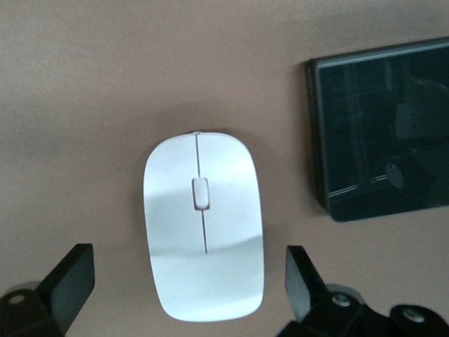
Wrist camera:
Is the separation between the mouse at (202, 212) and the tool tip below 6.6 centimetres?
Yes
